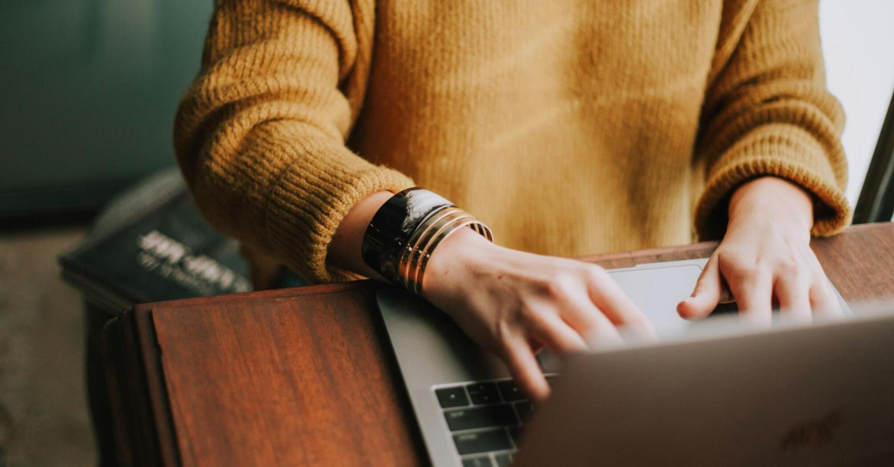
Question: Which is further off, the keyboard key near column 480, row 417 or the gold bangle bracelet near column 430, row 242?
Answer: The gold bangle bracelet.

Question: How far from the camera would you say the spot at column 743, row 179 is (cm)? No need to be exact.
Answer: ~73 centimetres.

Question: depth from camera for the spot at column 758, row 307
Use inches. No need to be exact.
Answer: ~24 inches.

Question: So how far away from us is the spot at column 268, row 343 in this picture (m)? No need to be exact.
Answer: ~0.54 metres.

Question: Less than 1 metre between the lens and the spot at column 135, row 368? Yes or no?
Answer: Yes.

